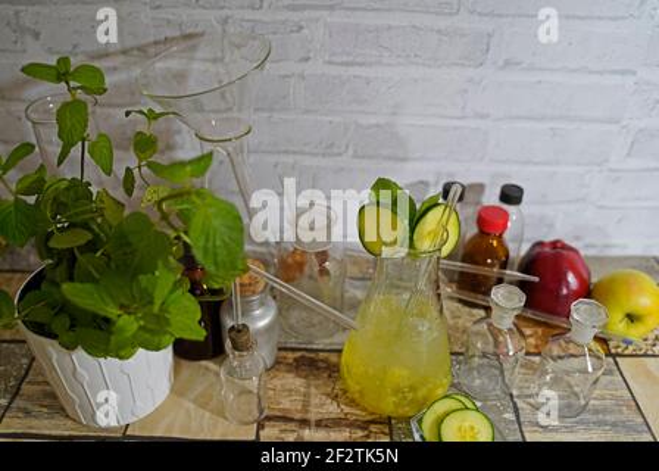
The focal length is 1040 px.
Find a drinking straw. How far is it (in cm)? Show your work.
Location: (534, 315)
Endpoints: (442, 289), (642, 345)
Size in pixels = sqrt((642 - 442)**2 + (345 - 289)**2) = 208 px
Actual size ~ 18.5 cm
Distance from the camera = focal length * actual size / size in pixels = 1040 * 18.5 / 208 = 92.5 cm
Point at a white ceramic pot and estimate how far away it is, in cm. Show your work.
Location: (103, 380)
Endpoints: (30, 348), (164, 399)
Size in pixels = sqrt((164 - 30)**2 + (399 - 348)**2) = 143 px
Actual size ~ 10.8 cm
Distance from the camera = focal length * actual size / size in pixels = 1040 * 10.8 / 143 = 78.5 cm
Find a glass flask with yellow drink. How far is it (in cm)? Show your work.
Location: (400, 314)
Endpoints: (389, 414), (415, 211)
Size in pixels = sqrt((415 - 389)**2 + (414 - 211)**2) = 205 px
Actual size ~ 15.8 cm
Distance from the camera = focal length * actual size / size in pixels = 1040 * 15.8 / 205 = 80.2 cm
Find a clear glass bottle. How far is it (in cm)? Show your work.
Location: (494, 348)
Endpoints: (481, 399), (511, 284)
Size in pixels = sqrt((511 - 481)**2 + (399 - 284)**2) = 119 px
Actual size ~ 9.8 cm
Distance from the camera = focal length * actual size / size in pixels = 1040 * 9.8 / 119 = 85.6 cm
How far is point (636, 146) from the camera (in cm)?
92.1
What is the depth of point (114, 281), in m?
0.680
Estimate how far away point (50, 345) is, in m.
0.752
